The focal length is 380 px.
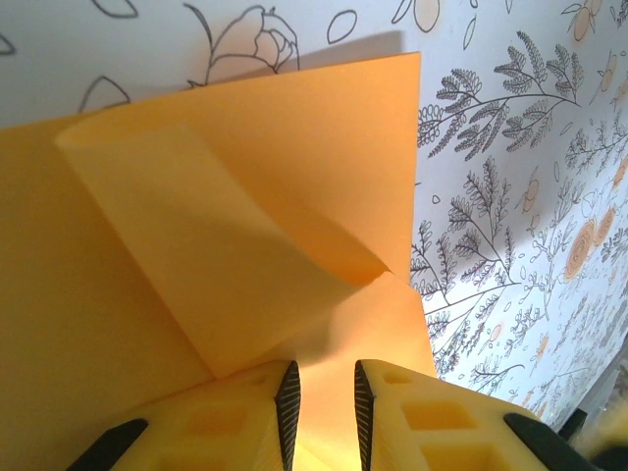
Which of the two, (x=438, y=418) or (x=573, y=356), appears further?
(x=573, y=356)

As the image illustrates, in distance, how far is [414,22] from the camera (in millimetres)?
83

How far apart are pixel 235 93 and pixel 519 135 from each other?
110 millimetres

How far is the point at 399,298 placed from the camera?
108 mm

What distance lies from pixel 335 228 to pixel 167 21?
49 mm

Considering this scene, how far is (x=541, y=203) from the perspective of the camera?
0.165 m

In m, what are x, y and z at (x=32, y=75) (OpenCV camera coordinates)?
(-0.034, -0.019, 0.046)

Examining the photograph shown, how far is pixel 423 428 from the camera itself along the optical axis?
0.065 m

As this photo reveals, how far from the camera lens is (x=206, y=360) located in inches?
2.93

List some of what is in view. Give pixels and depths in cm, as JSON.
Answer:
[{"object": "paper plane", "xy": [245, 245], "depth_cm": 7.0}, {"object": "flowered worktop", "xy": [510, 196], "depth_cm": 14.2}]

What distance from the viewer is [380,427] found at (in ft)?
0.213

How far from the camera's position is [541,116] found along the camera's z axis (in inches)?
5.42

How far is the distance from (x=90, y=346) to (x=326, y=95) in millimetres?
59

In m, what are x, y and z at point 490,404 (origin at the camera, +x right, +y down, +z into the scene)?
(0.030, 0.029, 0.066)

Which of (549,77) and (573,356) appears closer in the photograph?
(549,77)

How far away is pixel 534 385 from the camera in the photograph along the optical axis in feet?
0.875

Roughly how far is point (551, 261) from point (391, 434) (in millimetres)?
181

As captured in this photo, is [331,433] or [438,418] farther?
[331,433]
